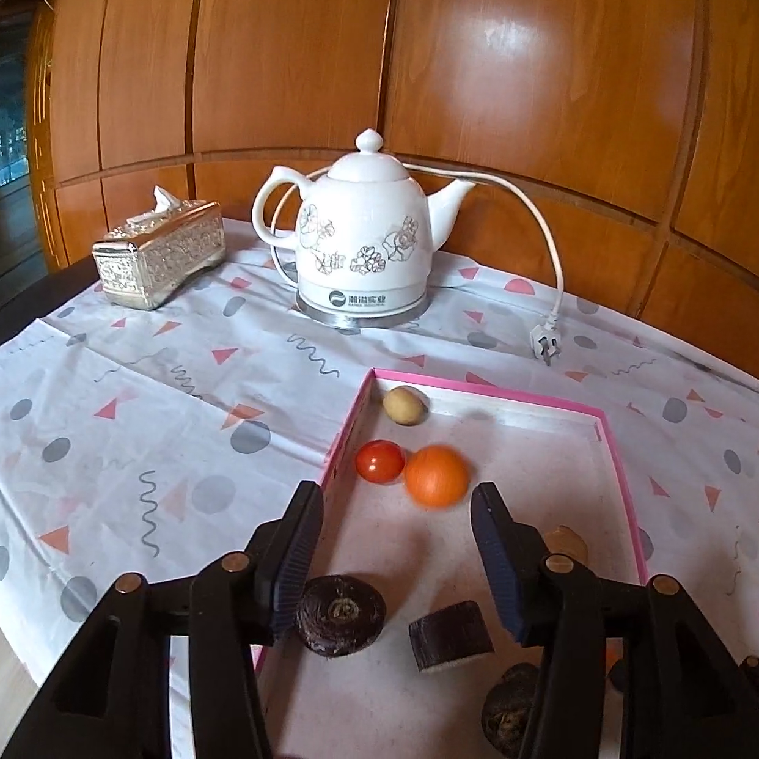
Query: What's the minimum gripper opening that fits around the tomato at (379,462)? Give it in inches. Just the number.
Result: 1.1
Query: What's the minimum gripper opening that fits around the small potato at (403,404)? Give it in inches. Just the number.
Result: 1.2
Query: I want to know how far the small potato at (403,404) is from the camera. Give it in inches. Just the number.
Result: 10.3
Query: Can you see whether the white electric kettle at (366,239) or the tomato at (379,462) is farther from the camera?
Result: white electric kettle
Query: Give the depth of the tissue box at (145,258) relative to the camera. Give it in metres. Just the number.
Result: 0.351
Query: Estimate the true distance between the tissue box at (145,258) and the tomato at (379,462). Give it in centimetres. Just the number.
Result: 37.2
